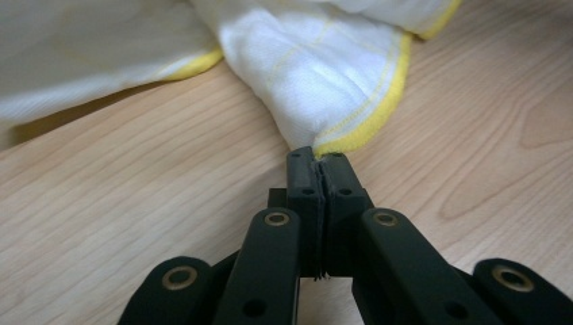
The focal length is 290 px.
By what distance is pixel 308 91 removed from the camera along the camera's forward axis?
0.341 feet

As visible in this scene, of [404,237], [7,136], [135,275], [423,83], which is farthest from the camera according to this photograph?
[423,83]

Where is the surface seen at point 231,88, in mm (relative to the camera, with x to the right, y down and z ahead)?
(-26, -35, 137)

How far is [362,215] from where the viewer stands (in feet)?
0.232

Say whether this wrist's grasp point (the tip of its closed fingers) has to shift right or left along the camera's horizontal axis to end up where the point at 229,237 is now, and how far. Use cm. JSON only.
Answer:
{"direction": "left", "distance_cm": 3.0}

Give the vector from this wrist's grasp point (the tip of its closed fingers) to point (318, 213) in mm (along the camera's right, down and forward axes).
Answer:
(-1, 6, -38)

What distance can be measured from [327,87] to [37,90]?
12.8cm

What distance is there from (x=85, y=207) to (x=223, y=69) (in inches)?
3.26

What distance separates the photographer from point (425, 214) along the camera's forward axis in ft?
0.373

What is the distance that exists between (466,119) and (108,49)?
0.176m

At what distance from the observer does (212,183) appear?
114 millimetres

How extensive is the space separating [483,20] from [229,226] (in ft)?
0.612

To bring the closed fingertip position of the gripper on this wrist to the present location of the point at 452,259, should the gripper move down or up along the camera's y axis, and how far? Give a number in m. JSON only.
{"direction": "down", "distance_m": 0.028}

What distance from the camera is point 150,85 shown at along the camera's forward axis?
13.4 centimetres

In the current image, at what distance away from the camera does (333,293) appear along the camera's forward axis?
0.323 feet

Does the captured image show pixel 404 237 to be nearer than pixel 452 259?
Yes

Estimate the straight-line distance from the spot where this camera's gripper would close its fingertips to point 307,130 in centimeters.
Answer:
2.3

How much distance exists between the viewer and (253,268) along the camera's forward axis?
5.6 centimetres

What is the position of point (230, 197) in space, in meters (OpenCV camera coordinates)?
(-0.021, 0.013, 0.112)

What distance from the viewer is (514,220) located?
4.52 inches

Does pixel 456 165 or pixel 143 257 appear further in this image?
pixel 456 165

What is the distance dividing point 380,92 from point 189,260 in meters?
0.103

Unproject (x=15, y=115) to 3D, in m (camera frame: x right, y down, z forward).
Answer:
(-0.114, -0.020, 0.123)

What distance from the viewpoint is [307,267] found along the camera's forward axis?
7.8 centimetres

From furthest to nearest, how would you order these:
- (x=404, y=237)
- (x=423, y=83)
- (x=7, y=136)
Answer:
(x=423, y=83), (x=7, y=136), (x=404, y=237)

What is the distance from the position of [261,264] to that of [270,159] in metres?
0.068
